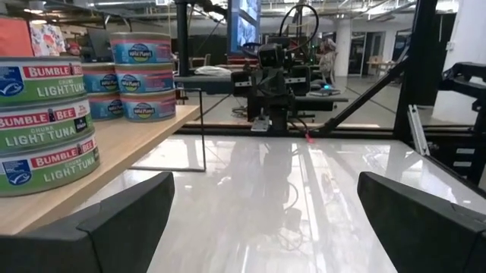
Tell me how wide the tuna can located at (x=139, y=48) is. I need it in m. Roughly 0.040 m
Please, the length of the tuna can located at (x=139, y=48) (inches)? Roughly 3.1 in
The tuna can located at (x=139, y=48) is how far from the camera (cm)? Roughly 33.1 cm
